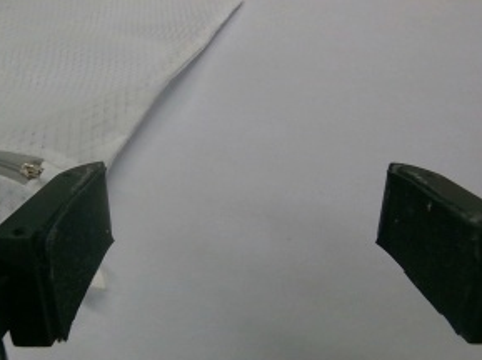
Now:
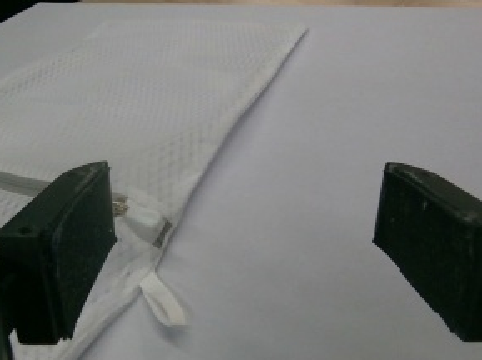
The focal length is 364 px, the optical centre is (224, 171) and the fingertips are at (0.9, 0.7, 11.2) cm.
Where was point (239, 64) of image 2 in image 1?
[171, 32]
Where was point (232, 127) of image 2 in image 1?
[162, 91]
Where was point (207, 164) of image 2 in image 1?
[134, 127]
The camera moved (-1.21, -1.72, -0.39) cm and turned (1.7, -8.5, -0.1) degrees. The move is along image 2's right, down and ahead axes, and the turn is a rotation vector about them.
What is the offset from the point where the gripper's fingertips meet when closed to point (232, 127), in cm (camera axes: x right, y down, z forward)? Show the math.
Same point in image 1: (162, 91)
Lens distortion: small
With the camera's turn undone = (162, 91) rotated by (-1.7, 8.5, 0.1) degrees = (217, 103)
Shift in y = 103 − 127 = -24 px
Pixels from centre = 103 − 171 = -68 px
Depth = (focal length × move down − pixels from centre × move ahead) ÷ shift = (364 × (-1.72) − (-68) × (-0.39)) ÷ (-24) = (-626.08 − 26.52) ÷ (-24) = -652.6 ÷ (-24) = 27.2 cm
Right of the camera = (x − centre x) × depth ÷ focal length = (232 − 224) × 27.2 ÷ 364 = 0.6 cm
Down from the camera = (y − centre y) × depth ÷ focal length = (127 − 171) × 27.2 ÷ 364 = -3.3 cm
Offset = (right, down, depth) − fingertips = (0.6, -3.3, 27.2) − (0.9, 0.7, 11.2) = (-0.3, -4.0, 16.0) cm
Between the fingers? no
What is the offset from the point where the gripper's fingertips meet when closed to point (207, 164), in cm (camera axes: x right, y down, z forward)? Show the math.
Same point in image 1: (134, 127)
Lens distortion: small
With the camera's turn undone = (134, 127) rotated by (-1.7, 8.5, 0.1) degrees = (190, 139)
Shift in y = 139 − 164 = -25 px
Pixels from centre = 139 − 171 = -32 px
Depth = (focal length × move down − pixels from centre × move ahead) ÷ shift = (364 × (-1.72) − (-32) × (-0.39)) ÷ (-25) = (-626.08 − 12.48) ÷ (-25) = -638.56 ÷ (-25) = 25.5 cm
Right of the camera = (x − centre x) × depth ÷ focal length = (207 − 224) × 25.5 ÷ 364 = -1.2 cm
Down from the camera = (y − centre y) × depth ÷ focal length = (164 − 171) × 25.5 ÷ 364 = -0.5 cm
Offset = (right, down, depth) − fingertips = (-1.2, -0.5, 25.5) − (0.9, 0.7, 11.2) = (-2.1, -1.2, 14.3) cm
Between the fingers? no
